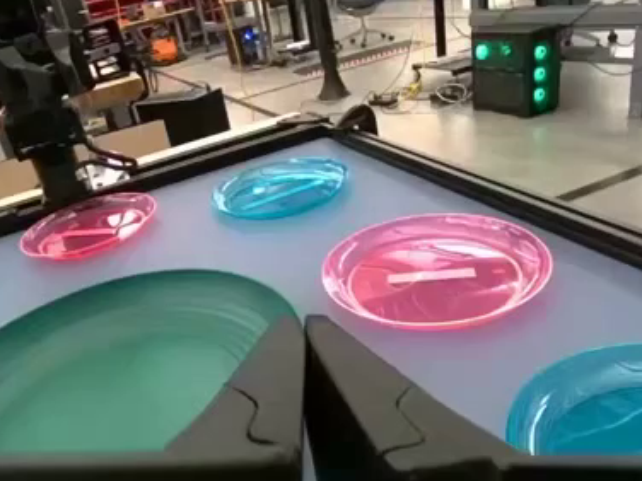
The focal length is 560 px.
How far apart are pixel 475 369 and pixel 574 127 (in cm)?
317.2

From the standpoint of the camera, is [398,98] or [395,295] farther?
[398,98]

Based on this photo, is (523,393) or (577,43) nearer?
(523,393)

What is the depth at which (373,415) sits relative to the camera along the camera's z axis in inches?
2.71

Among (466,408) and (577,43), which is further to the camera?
(577,43)

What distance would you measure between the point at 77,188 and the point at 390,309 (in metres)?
0.466

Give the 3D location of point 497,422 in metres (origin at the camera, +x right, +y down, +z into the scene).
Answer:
(0.088, 0.092, 0.291)

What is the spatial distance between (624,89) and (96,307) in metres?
3.844

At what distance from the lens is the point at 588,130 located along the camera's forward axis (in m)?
3.085

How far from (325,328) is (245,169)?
25.10 inches

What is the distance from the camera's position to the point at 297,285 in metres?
0.437

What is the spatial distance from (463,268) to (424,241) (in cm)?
4.8

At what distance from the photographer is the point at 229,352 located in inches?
14.18

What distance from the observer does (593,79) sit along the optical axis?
386.7cm

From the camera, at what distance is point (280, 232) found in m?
0.530

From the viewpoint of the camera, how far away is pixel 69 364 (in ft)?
1.183

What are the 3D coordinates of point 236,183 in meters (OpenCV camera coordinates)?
(-0.100, -0.066, 0.642)

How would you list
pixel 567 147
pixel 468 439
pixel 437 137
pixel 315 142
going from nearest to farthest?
1. pixel 468 439
2. pixel 315 142
3. pixel 567 147
4. pixel 437 137

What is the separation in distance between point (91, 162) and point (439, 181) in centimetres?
42.5

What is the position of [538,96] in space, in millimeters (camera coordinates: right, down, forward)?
(1245, -835, 3436)

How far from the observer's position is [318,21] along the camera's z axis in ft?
14.154

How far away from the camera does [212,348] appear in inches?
14.44

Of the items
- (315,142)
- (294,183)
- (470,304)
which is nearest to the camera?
(470,304)
